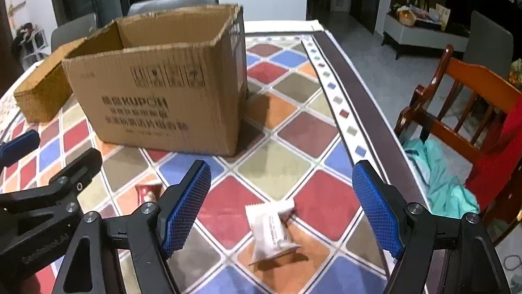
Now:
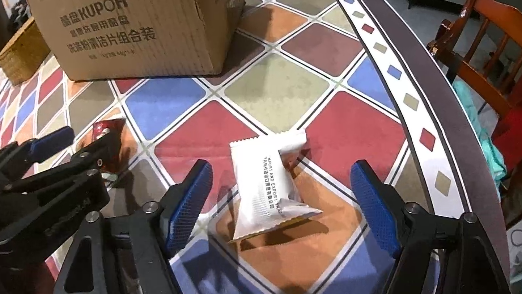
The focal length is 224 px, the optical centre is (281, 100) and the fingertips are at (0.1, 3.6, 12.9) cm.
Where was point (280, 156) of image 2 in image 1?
[278, 215]
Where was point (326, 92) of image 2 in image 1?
[308, 170]
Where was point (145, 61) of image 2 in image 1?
[176, 142]
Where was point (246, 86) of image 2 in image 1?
[253, 165]
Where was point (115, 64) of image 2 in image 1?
[149, 140]
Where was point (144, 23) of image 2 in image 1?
[180, 120]
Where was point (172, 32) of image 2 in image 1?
[201, 129]
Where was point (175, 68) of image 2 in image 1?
[200, 149]
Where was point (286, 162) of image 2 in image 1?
[282, 219]
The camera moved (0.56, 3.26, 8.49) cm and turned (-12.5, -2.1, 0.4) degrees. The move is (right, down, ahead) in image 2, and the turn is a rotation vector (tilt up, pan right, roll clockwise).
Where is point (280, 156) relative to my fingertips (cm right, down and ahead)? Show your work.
Match in image 1: (278, 215)
Lens distortion: too large to triangulate
Depth by eye ≈ 11.4 cm
Right of the camera = (x − centre x) × depth ÷ focal length = (280 − 281) × 11.4 ÷ 224 = -0.1 cm
Down from the camera = (y − centre y) × depth ÷ focal length = (156 − 100) × 11.4 ÷ 224 = 2.9 cm
Offset = (right, down, depth) − fingertips = (-0.1, 2.9, 11.4) − (0.1, 3.6, 12.9) = (-0.2, -0.7, -1.5) cm
Is that point where the fingertips would close? maybe
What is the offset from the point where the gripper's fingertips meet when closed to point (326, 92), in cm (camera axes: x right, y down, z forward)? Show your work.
Match in image 1: (308, 170)
Lens distortion: too large to triangulate
Depth by eye ≈ 18.0 cm
Right of the camera = (x − centre x) × depth ÷ focal length = (326 − 281) × 18.0 ÷ 224 = 3.6 cm
Down from the camera = (y − centre y) × depth ÷ focal length = (92 − 100) × 18.0 ÷ 224 = -0.6 cm
Offset = (right, down, depth) − fingertips = (3.6, -0.6, 18.0) − (0.1, 3.6, 12.9) = (3.5, -4.2, 5.1) cm
Is that point where the fingertips would close? no
